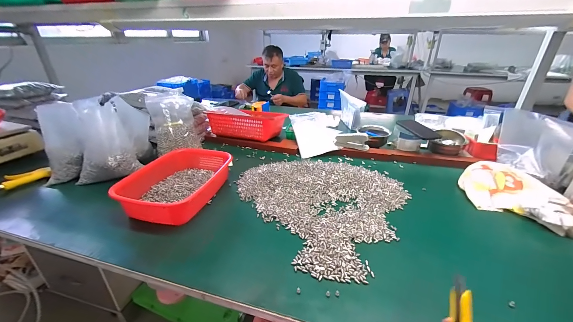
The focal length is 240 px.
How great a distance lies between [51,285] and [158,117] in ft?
3.42

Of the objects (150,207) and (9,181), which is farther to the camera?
(9,181)

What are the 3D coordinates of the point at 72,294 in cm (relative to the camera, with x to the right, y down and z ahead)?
(-104.0, 65.0, 118.8)

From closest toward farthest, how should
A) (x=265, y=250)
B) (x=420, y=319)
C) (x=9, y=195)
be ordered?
(x=420, y=319)
(x=265, y=250)
(x=9, y=195)

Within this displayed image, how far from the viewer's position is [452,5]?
522 millimetres

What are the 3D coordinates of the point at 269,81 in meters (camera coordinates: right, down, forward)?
(-0.161, -0.730, 2.259)

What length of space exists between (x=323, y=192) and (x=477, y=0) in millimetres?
544

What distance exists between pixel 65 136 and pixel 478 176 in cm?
118.8

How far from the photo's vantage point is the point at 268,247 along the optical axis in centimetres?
51.1

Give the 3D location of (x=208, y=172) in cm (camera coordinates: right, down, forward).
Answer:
(-24.1, 3.7, 75.7)

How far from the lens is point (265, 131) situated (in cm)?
93.0

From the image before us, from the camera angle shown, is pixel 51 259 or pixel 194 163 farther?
pixel 51 259

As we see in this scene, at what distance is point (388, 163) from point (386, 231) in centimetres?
36.1

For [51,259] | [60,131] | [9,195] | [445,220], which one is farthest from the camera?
[51,259]

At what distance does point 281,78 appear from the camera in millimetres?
2251

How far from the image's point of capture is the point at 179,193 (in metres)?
0.66

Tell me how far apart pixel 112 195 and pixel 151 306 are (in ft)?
2.63

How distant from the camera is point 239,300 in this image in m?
0.41

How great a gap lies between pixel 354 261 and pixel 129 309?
1.16 meters

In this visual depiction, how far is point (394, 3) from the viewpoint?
0.55m

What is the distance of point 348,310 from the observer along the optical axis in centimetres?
39.0

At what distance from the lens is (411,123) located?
35.05 inches

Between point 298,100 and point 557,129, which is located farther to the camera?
point 298,100
